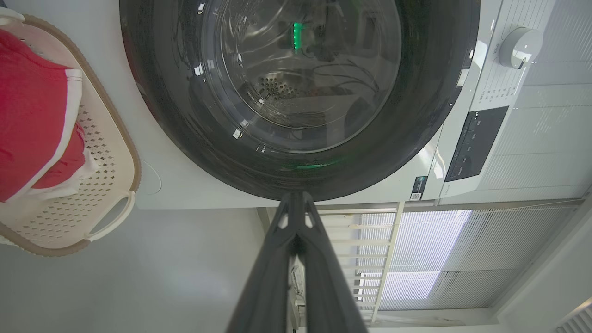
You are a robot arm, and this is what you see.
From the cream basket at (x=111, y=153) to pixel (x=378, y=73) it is 49.7 cm.
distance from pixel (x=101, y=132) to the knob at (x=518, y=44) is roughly 69.6 cm
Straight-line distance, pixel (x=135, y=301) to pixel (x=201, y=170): 41.6 cm.
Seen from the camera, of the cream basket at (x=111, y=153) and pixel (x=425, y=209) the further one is pixel (x=425, y=209).
